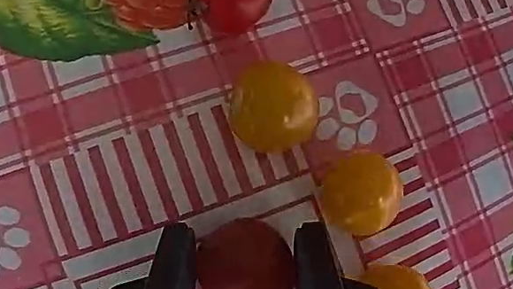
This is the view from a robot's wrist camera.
Question: Which way across the photo must the red tomato @ (x=246, y=267) be dragged so that it reaches the yellow tomato @ (x=361, y=192)? Answer right or left.
Answer: Right.

Question: Is the yellow tomato @ (x=361, y=192) down or up from the red tomato @ (x=246, y=267) as it appears in the image?
Answer: Up.

Question: Given a maximum jaw aperture of 9.3 mm, is the yellow tomato @ (x=361, y=192) too wide to be grasped between the jaws? (Y/N)
Answer: Y.

